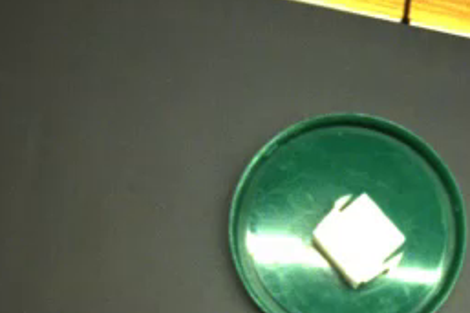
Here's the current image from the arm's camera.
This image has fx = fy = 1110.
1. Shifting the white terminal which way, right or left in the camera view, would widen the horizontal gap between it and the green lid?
right
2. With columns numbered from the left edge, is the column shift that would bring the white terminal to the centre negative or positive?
negative
